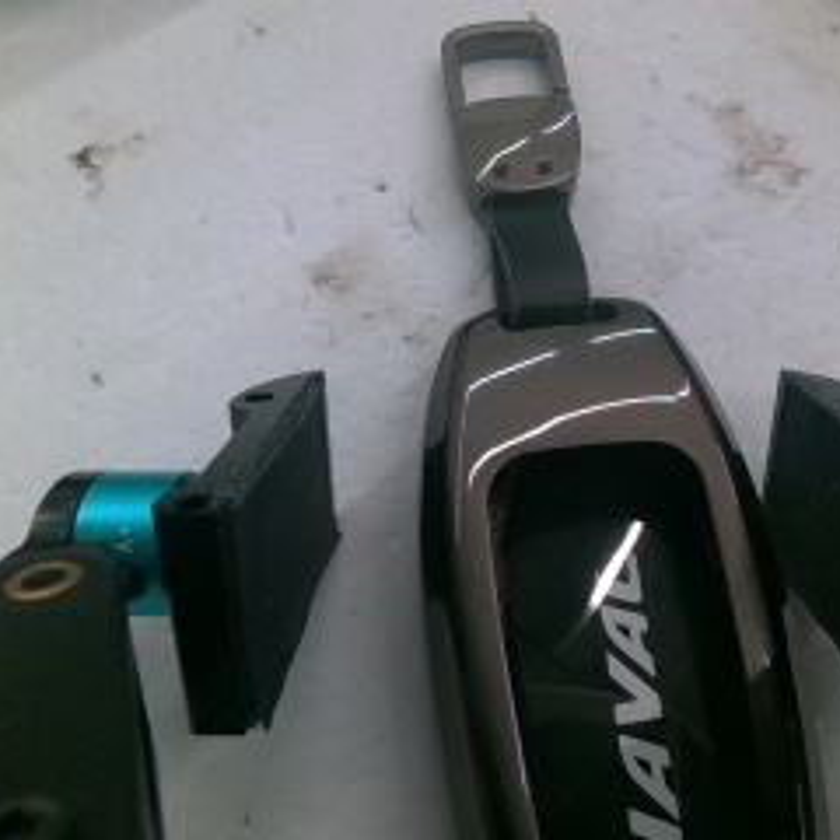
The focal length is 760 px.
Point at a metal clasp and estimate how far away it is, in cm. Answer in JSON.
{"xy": [516, 131], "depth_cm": 12.5}
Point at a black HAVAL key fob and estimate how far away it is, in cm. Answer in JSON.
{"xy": [603, 589], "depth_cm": 8.1}
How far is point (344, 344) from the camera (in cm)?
11.7
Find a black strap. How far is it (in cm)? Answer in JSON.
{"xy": [540, 288], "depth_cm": 9.9}
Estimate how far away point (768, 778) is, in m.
0.07
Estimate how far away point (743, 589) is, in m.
0.08
